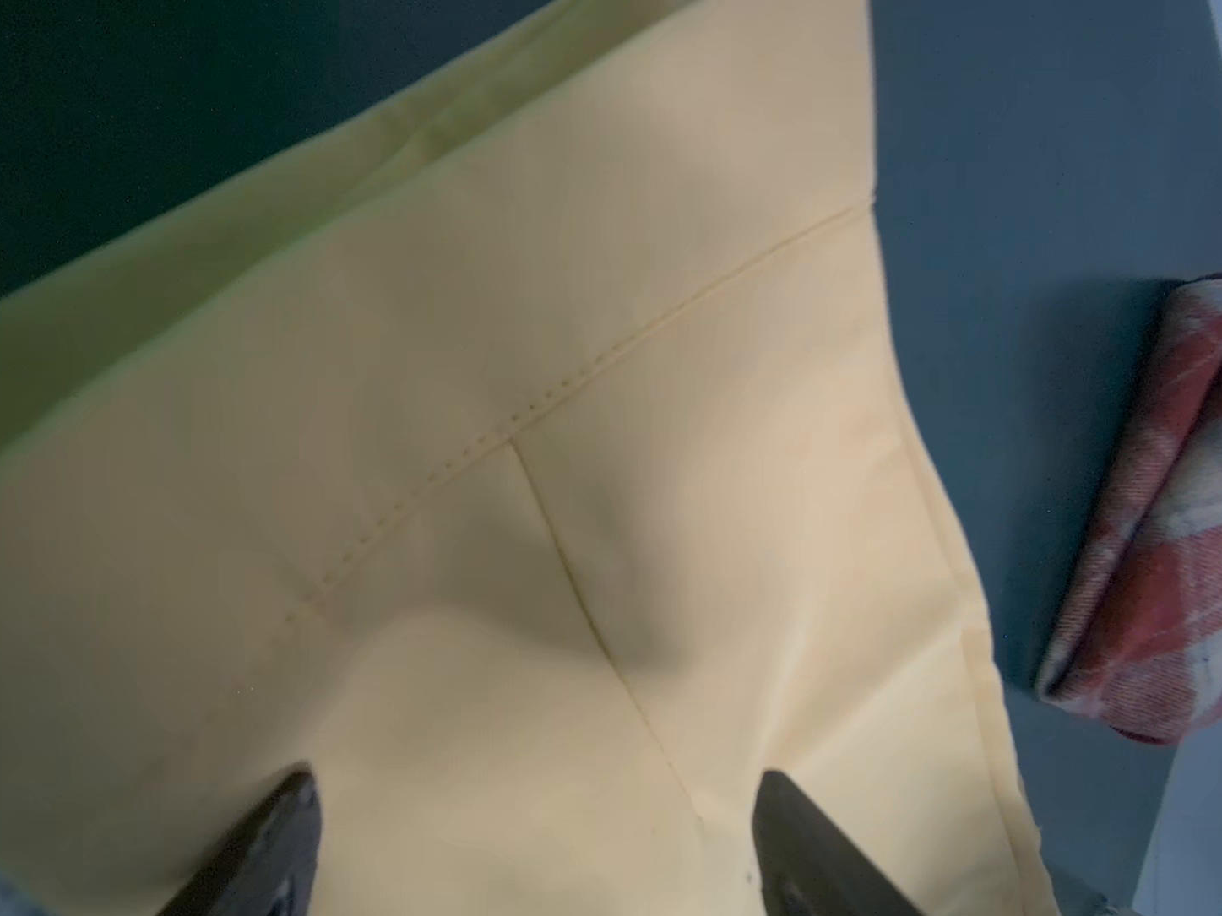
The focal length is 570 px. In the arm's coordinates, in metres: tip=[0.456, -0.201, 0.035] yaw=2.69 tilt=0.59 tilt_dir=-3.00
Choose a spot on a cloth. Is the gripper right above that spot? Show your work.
Cloth: at (1147, 659)
Going straight down, the gripper lands at: (475, 749)
Error right in the picture ≈ 0.311 m
Error up in the picture ≈ -0.043 m, after correcting for the viewing angle (in raw pixels, the point is above the landing spot)
Picture right, in the arm's axes = (cos(yaw), sin(yaw)) = (cos(2.69), sin(2.69)) = (-0.900, 0.436)
Picture up, in the arm's axes = (-sin(yaw), cos(yaw)) = (-0.436, -0.900)
Move = error right · picture right + error up · picture up = 0.311 · (-0.900, 0.436) + (-0.043) · (-0.436, -0.900) = (-0.261, 0.174) m
New position = tip + move = (0.456, -0.201) + (-0.261, 0.174) = (0.195, -0.027) m
Distance to move = √((-0.261)² + 0.174²) = 0.314 m
Lined up (within 0.02 m)? 0.314 ≥ 0.02, so no
